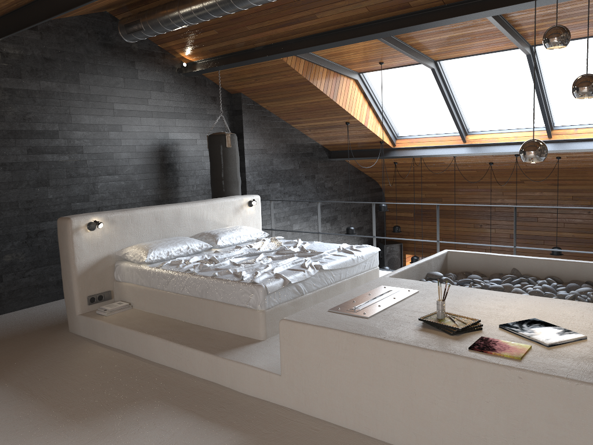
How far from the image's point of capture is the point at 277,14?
19.1ft

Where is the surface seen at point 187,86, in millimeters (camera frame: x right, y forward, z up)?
(-1604, 7587, 1999)

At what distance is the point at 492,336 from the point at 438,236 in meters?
3.89

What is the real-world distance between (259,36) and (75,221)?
10.6 feet

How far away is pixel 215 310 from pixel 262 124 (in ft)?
16.5

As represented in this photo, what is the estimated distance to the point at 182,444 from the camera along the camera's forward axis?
289 centimetres

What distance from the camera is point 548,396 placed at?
2258mm

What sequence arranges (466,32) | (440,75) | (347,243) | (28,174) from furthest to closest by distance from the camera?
(347,243) > (440,75) > (466,32) > (28,174)

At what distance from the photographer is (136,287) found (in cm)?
482

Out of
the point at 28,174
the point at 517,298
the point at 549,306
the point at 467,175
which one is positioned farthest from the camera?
the point at 467,175

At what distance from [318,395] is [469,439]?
3.02 ft

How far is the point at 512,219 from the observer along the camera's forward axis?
1034cm

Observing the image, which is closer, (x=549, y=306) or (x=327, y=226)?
(x=549, y=306)

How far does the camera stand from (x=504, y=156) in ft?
28.6

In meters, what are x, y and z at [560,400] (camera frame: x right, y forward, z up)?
(1.15, 2.23, -0.78)

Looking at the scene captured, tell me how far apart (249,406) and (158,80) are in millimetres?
5244

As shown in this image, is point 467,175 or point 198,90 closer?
point 198,90

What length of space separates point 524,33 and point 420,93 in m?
2.23

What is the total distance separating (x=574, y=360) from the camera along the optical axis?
2.40 metres

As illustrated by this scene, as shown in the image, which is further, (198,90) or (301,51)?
(198,90)

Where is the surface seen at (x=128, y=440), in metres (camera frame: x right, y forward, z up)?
(-0.96, 2.95, -1.26)

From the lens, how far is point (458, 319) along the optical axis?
2.92 metres

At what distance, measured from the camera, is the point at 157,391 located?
3561mm
